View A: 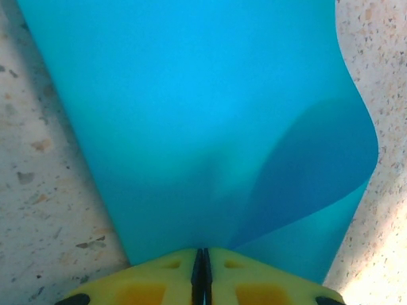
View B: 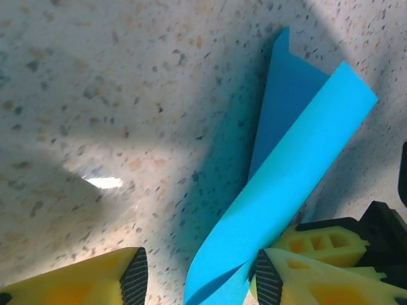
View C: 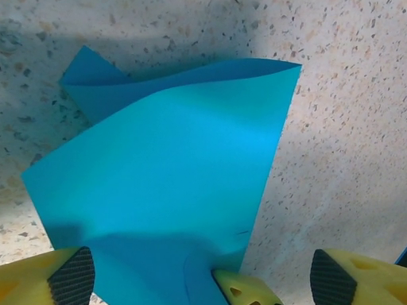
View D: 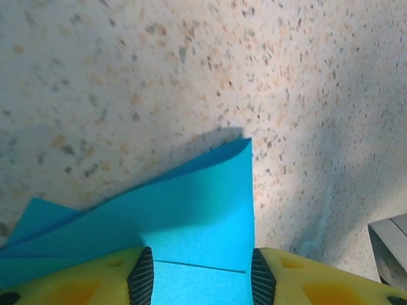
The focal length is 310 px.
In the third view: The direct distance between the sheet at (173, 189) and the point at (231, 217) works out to 49 millimeters.
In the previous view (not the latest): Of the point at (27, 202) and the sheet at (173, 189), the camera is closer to the point at (27, 202).
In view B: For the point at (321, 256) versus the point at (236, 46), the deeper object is the point at (321, 256).
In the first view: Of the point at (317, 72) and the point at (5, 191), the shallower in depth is the point at (5, 191).
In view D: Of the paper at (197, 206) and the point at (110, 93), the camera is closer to the point at (110, 93).
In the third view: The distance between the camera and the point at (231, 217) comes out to 159 millimeters.
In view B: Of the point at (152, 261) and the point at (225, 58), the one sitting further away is the point at (152, 261).
